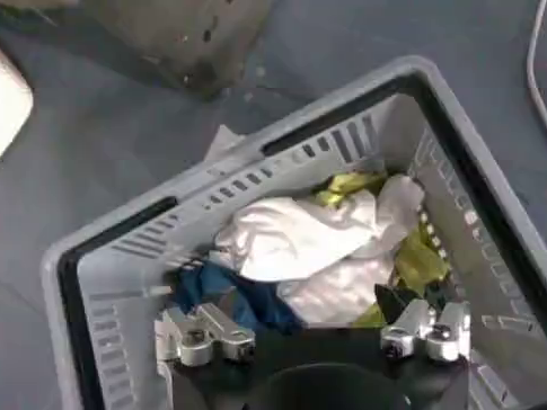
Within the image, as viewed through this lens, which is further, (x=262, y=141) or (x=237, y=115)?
(x=237, y=115)

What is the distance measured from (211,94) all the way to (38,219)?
0.412 metres

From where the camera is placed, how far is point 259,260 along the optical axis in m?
0.406

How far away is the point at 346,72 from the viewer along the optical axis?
54.2 cm

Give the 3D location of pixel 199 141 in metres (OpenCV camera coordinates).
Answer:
(-0.121, -0.104, 0.615)

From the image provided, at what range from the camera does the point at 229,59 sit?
582mm

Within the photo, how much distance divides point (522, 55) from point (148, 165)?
1.888ft

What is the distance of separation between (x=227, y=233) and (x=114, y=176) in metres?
0.332

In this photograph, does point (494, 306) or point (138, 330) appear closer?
point (494, 306)

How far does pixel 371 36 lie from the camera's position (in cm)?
53.8

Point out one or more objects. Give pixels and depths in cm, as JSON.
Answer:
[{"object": "laundry basket", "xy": [271, 144], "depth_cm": 33.8}]

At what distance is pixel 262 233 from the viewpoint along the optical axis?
16.05 inches

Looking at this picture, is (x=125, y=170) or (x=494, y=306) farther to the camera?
(x=125, y=170)

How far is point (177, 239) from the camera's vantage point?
1.432 ft

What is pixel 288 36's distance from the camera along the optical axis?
0.590 metres

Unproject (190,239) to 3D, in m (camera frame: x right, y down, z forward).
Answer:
(-0.099, 0.041, 0.447)

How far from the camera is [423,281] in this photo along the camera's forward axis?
0.410 metres

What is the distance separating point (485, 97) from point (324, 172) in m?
0.247
